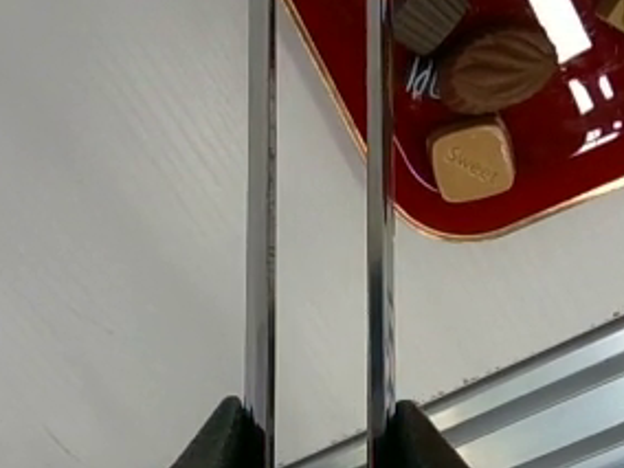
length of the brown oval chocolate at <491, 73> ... 34 millimeters
